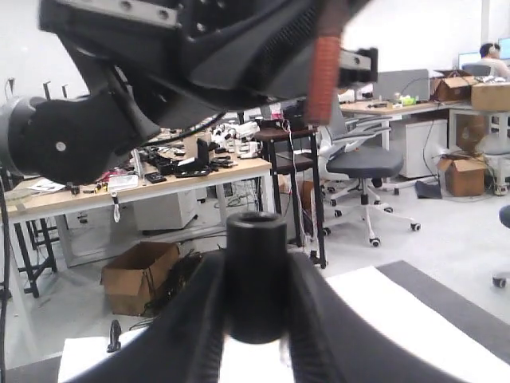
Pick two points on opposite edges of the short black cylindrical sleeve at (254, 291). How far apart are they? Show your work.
Actual size: about 3.5 cm
Edge pixels: (253, 343), (258, 212)
Apparent size = sqrt((258 - 253)^2 + (343 - 212)^2) = 131 px
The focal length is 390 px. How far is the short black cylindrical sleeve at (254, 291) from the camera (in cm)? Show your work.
Depth = focal length * actual size / apparent size = 390 * 3.5 / 131 = 10.4 cm
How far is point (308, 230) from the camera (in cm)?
264.8
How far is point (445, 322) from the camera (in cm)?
62.5
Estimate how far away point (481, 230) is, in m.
2.517
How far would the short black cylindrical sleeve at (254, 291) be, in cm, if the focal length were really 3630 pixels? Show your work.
Depth = focal length * actual size / apparent size = 3630 * 3.5 / 131 = 97.0 cm
